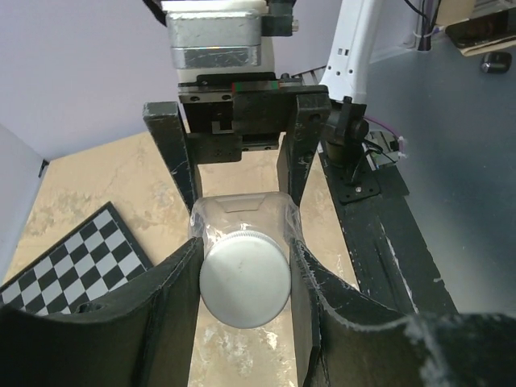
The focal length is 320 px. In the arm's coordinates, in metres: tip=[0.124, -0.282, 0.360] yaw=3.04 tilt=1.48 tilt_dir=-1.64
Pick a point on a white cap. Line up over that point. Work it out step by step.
White cap: at (244, 282)
Spot straight below the gripper: (245, 247)
Offset right in the image: about 0.002 m
Offset up in the image: about -0.019 m
Image right, in the arm's axes = (cos(yaw), sin(yaw)) = (cos(3.04), sin(3.04)) = (-0.995, 0.101)
Image up, in the arm's axes = (-sin(yaw), cos(yaw)) = (-0.101, -0.995)
Move = offset right * image right + offset up * image up = 0.002 * (-0.995, 0.101) + (-0.019) * (-0.101, -0.995) = (0.000, 0.019) m
Target = tip + move = (0.124, -0.282) + (0.000, 0.019) = (0.124, -0.263) m
Distance to move = sqrt(0.000^2 + 0.019^2) = 0.019 m
Lined up already (within 0.02 m)? 0.019 < 0.02, so yes
